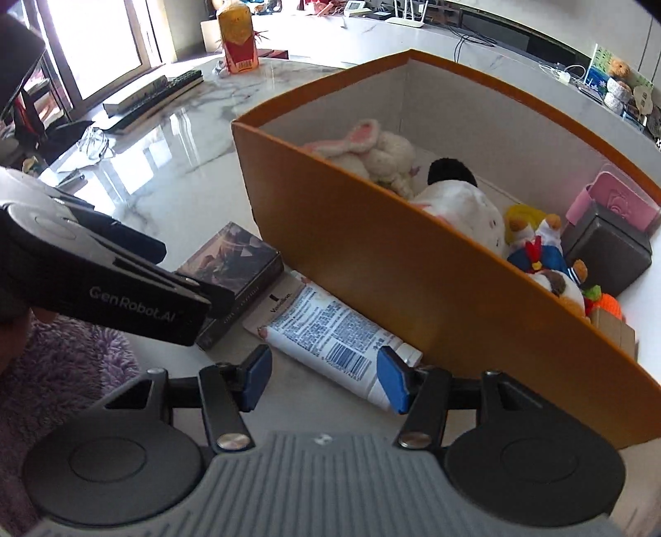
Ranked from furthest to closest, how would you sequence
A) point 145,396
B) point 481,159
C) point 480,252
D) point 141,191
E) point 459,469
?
point 141,191
point 481,159
point 480,252
point 145,396
point 459,469

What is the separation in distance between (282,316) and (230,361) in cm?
4.7

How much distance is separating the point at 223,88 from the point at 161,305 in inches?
19.70

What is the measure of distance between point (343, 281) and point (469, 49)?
1.587m

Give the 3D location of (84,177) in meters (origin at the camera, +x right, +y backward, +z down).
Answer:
(-0.357, -0.338, -0.151)

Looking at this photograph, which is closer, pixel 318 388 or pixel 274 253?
pixel 318 388

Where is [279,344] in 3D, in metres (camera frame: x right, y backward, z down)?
(-0.029, -0.194, 0.042)

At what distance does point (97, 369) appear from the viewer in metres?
0.160

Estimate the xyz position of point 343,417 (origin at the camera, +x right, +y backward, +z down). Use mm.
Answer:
(11, -176, 85)

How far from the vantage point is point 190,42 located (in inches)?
72.29

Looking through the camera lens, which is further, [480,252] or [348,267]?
[348,267]

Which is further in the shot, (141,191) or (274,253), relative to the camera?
(141,191)

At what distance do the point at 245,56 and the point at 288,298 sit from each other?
519mm

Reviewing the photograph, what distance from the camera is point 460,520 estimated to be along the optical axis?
0.114ft

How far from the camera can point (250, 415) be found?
0.178 meters

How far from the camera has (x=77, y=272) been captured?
0.241 feet

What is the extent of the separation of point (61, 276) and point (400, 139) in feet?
0.694

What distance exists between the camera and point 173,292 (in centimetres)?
10.7

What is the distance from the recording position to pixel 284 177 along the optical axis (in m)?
0.153

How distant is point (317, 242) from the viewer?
176 millimetres

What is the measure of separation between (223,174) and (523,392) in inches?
12.60

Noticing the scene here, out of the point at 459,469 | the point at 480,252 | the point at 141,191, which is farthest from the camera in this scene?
the point at 141,191

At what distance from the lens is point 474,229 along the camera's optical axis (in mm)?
165
